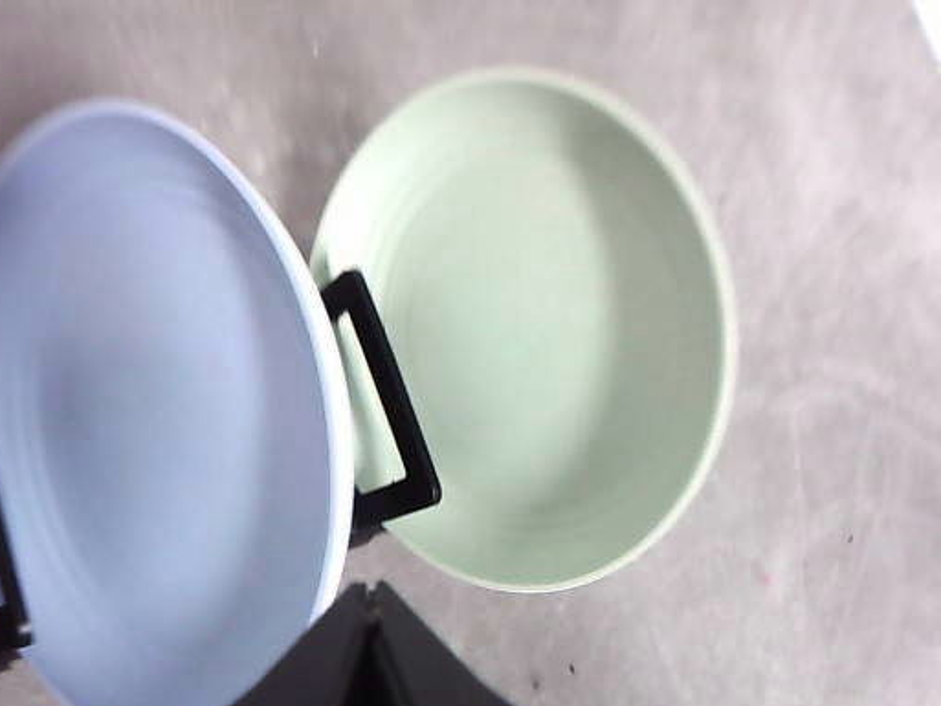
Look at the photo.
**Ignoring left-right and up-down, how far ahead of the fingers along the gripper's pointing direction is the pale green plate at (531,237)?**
roughly 224 millimetres

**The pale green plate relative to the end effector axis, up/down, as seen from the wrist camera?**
up: 32 millimetres

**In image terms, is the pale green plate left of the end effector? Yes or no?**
no

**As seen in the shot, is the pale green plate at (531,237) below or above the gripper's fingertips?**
above

